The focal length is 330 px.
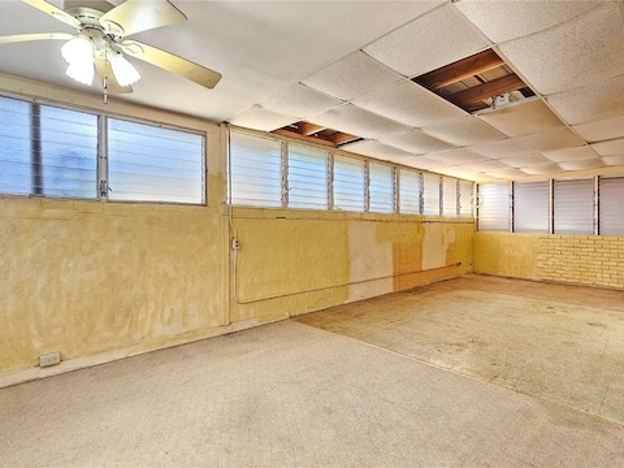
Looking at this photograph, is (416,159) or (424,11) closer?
(424,11)

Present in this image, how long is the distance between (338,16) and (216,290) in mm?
2990

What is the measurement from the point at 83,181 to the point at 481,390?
381cm

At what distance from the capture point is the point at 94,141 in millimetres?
3065

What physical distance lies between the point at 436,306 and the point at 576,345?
189 centimetres

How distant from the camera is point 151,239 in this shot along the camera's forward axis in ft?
11.0

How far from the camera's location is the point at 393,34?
211cm

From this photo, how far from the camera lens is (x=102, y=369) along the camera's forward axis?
2912 mm

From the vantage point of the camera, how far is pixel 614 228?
6598 mm

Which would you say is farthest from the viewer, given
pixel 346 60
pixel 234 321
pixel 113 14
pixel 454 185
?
pixel 454 185

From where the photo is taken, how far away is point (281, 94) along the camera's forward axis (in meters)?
3.04

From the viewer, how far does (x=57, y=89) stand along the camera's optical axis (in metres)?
2.83

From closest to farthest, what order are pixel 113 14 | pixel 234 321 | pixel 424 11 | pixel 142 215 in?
1. pixel 113 14
2. pixel 424 11
3. pixel 142 215
4. pixel 234 321

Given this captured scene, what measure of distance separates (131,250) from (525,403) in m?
3.56

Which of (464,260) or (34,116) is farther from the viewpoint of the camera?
(464,260)

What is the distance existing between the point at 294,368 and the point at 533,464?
1774 mm

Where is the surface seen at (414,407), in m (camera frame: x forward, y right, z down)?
(2.27, 0.71, 1.20)

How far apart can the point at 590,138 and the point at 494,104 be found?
212 centimetres

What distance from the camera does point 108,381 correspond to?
8.83 ft

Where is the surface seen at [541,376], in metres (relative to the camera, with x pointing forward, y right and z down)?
(2.71, 1.89, 1.18)

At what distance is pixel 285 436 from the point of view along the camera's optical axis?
1.97 metres

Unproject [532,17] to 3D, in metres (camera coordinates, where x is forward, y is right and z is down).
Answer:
(1.95, 1.30, -1.28)

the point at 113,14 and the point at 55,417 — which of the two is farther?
the point at 55,417
